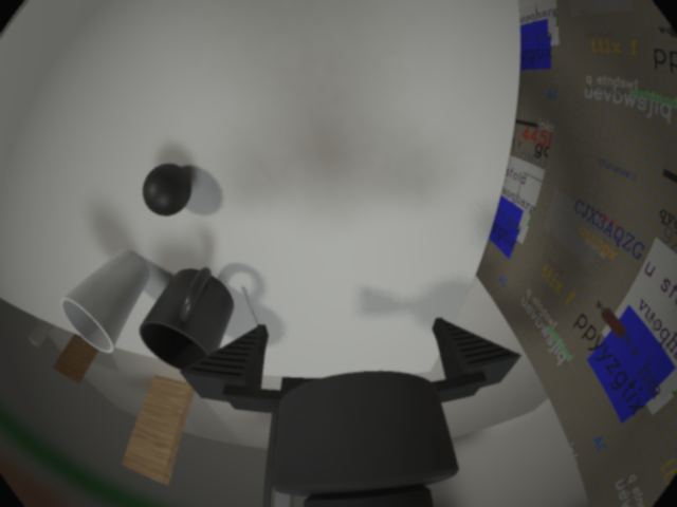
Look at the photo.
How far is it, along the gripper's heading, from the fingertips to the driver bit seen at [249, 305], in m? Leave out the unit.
0.092
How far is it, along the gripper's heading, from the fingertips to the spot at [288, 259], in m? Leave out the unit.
0.095
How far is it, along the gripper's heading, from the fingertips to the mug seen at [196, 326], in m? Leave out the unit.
0.031
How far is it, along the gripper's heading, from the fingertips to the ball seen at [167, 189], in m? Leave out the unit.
0.057
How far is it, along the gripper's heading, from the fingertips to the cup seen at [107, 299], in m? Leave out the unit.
0.022
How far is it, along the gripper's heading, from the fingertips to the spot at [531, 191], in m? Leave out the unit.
0.263
